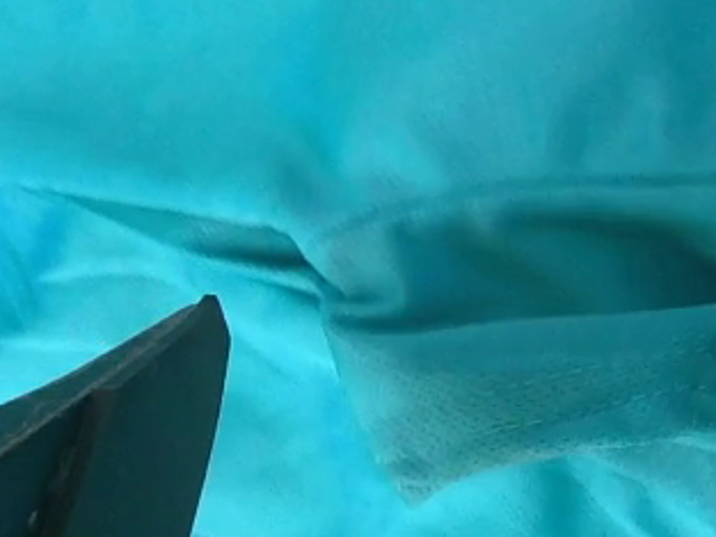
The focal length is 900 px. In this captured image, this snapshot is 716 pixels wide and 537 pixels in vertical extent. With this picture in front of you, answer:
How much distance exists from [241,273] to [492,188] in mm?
74

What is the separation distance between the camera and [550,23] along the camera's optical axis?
0.515 ft

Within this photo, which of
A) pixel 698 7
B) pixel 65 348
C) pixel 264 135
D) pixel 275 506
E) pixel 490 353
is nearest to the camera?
pixel 698 7

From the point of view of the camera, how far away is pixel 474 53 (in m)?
0.166

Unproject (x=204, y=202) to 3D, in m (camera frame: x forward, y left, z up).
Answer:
(0.201, 0.033, 0.015)

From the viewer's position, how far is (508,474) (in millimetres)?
194

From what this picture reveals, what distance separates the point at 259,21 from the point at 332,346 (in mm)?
73

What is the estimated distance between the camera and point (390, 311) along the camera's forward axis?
0.174 m

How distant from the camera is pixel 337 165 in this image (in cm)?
18.4

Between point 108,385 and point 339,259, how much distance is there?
2.72 inches

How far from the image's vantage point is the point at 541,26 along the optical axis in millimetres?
158

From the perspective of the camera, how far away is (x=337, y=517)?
22.9 cm

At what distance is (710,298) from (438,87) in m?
0.065

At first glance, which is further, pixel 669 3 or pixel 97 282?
pixel 97 282

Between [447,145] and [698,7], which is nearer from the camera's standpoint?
[698,7]

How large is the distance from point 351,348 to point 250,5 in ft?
0.262

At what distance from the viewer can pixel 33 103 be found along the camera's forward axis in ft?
0.774

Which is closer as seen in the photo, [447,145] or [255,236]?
[447,145]

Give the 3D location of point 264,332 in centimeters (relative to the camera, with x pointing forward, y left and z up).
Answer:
(22.3, 2.2, -1.5)

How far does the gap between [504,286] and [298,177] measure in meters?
0.050

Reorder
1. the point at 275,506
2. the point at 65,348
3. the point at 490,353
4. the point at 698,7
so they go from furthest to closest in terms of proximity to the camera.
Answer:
the point at 65,348, the point at 275,506, the point at 490,353, the point at 698,7

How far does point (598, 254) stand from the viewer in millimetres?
162

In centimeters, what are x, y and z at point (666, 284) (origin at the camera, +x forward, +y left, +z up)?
(15.8, -5.6, -0.3)
